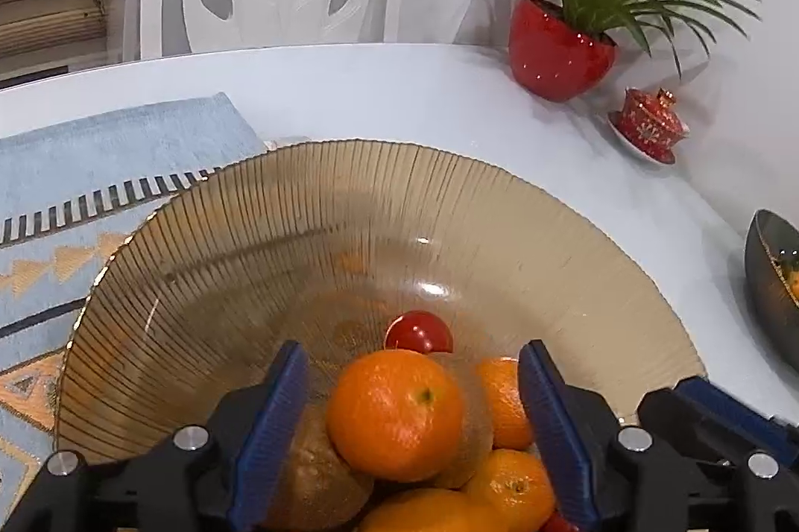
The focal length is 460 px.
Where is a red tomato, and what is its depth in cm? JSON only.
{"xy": [416, 330], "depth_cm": 21.2}
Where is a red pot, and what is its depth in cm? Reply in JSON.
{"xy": [557, 61], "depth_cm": 54.3}
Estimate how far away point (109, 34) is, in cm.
110.9
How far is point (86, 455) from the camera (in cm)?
10.2
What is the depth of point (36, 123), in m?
0.265
